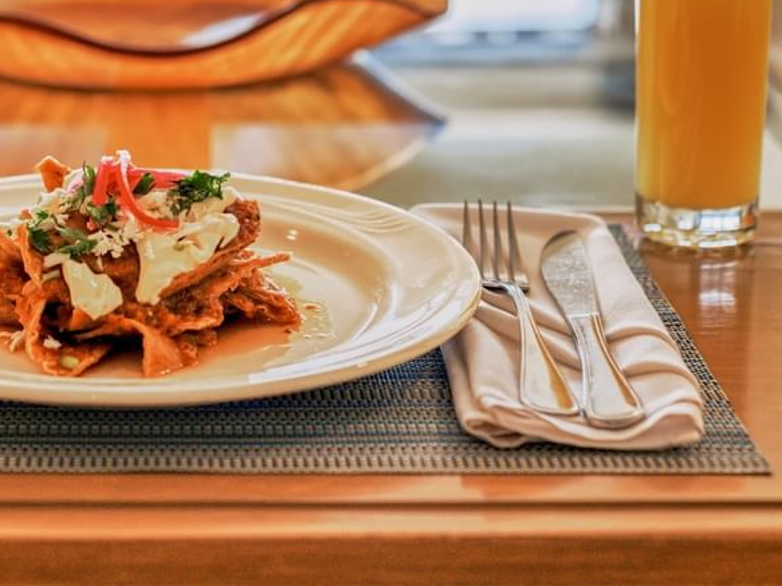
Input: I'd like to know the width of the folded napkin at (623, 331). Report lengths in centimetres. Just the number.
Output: 9
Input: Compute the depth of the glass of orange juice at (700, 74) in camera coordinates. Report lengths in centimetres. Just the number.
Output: 131
